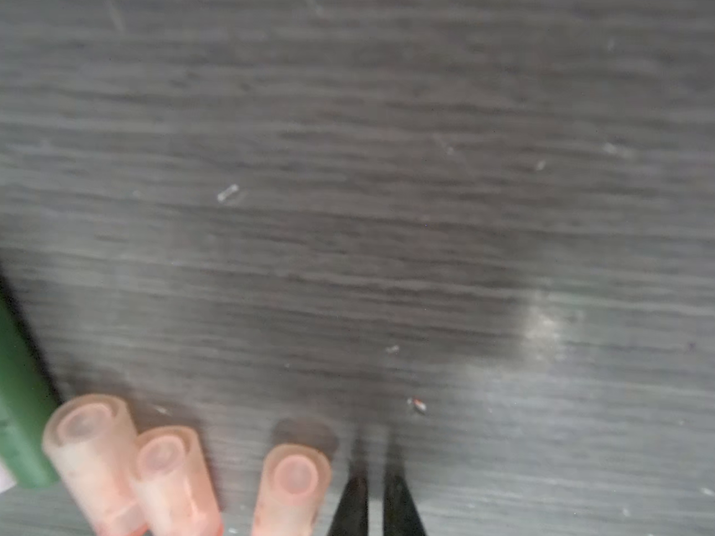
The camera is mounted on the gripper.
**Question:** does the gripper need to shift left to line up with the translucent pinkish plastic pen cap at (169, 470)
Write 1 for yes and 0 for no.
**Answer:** 1

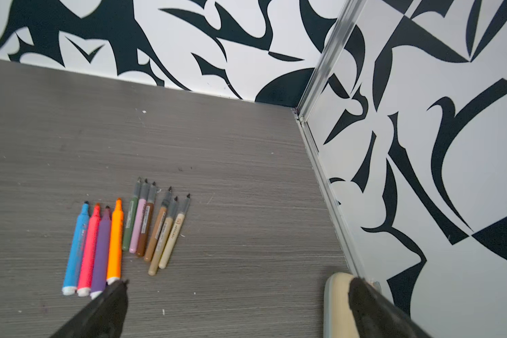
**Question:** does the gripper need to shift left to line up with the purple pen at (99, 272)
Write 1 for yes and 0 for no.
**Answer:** 1

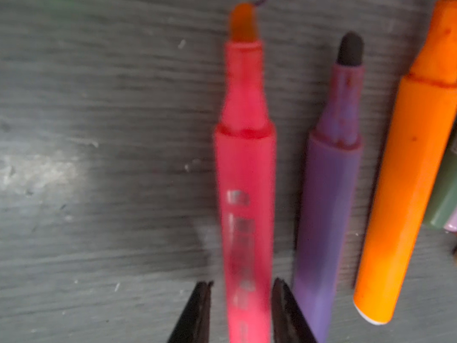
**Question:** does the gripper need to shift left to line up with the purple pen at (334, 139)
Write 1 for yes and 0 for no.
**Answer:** 0

